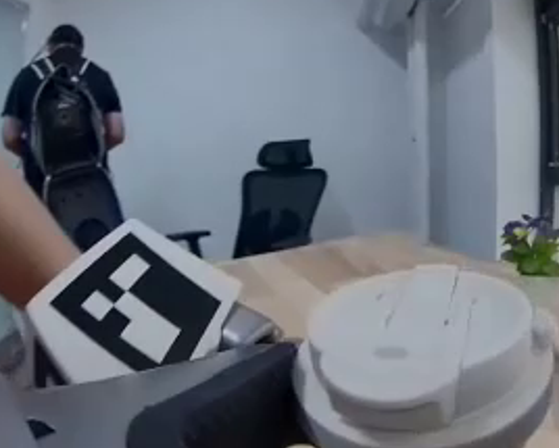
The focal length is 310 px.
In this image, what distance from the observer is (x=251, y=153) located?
2418 millimetres

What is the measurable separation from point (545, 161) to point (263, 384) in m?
1.586

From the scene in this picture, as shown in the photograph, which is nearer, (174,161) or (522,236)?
(522,236)

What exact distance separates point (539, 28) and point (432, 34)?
0.825m

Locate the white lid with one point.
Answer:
(418, 346)

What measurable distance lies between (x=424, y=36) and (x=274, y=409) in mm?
2136

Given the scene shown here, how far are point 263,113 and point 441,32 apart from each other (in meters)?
1.385

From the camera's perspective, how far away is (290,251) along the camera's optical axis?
92.6 centimetres

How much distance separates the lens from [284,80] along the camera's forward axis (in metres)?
2.290

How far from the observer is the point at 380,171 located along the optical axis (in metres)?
2.317

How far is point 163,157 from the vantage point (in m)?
2.497

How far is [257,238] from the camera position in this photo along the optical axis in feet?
5.952

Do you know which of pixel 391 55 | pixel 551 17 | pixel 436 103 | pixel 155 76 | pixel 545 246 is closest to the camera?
pixel 545 246

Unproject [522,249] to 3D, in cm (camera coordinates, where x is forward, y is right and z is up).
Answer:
(32.9, 31.0, -4.0)

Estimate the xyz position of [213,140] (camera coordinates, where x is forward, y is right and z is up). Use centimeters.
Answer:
(243.4, -50.0, 59.7)

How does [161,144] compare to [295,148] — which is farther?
[161,144]

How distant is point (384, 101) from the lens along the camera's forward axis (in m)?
2.212

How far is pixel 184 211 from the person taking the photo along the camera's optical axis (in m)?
2.556
